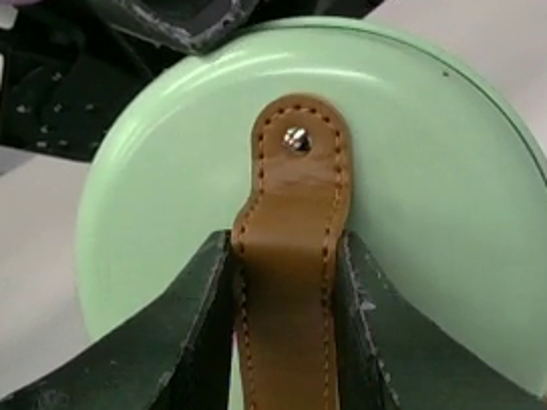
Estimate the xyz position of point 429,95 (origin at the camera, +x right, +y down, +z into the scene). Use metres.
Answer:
(0.029, -0.021, 0.146)

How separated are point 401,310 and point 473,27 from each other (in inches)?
26.05

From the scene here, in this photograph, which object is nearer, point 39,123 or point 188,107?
point 188,107

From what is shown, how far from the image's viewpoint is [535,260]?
6.12 inches

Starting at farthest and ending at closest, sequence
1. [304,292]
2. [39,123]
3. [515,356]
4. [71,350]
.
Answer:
[71,350], [39,123], [515,356], [304,292]

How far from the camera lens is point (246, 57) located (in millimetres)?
148

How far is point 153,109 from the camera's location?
0.509 feet

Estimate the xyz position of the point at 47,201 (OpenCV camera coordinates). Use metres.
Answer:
(-0.215, -0.004, 0.761)

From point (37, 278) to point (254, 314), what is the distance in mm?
588

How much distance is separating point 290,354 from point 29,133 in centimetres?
23.7

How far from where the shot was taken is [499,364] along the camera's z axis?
0.163 meters

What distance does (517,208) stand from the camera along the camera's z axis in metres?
0.152

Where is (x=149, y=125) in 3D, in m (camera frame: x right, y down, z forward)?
(-0.024, -0.016, 0.155)

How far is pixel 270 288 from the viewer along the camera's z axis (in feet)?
0.468

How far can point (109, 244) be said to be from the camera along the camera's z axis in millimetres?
166

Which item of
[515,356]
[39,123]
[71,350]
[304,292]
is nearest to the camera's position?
[304,292]

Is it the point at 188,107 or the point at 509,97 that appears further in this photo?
the point at 509,97

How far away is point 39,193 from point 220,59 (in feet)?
2.170

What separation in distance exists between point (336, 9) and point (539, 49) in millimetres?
516

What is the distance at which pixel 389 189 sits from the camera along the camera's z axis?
0.149m

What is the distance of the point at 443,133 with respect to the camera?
14.7 centimetres

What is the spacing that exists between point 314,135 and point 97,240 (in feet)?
0.174
